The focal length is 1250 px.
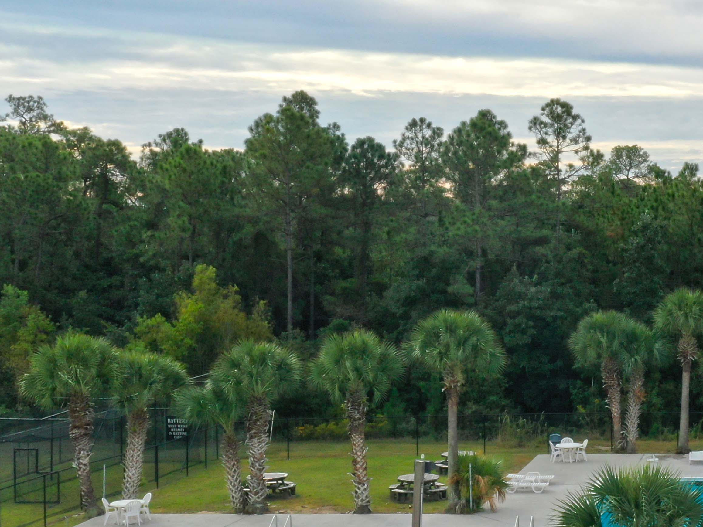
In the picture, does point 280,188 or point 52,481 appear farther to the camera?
point 280,188

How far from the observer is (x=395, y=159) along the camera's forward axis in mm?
64397

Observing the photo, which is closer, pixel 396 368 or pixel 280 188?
pixel 396 368

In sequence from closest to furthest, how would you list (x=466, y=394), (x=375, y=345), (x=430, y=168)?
(x=375, y=345) < (x=466, y=394) < (x=430, y=168)

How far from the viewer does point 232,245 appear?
6270cm

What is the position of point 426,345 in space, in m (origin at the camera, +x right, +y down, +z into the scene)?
(2.16, 2.36, 35.89)

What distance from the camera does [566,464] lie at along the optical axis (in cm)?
4286

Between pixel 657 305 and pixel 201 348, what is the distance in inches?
793

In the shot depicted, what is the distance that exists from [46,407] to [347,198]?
26.1 m

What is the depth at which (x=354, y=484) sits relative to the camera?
3516 cm

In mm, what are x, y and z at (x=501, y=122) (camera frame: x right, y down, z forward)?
(7403, -6953, 61096)

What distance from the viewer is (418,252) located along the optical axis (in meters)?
59.6

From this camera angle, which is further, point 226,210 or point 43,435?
point 226,210

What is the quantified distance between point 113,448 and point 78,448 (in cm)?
481

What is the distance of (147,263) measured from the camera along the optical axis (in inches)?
2520

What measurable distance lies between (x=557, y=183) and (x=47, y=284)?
27297mm

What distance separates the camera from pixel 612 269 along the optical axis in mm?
59751

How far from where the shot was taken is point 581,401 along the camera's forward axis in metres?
54.3

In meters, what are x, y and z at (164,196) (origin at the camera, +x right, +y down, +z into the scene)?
(-9.77, -3.50, 65.53)

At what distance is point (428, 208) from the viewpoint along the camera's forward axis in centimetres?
6469

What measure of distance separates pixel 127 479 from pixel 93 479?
2970mm

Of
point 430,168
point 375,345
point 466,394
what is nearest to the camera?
point 375,345

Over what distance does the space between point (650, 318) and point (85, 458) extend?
30704 millimetres
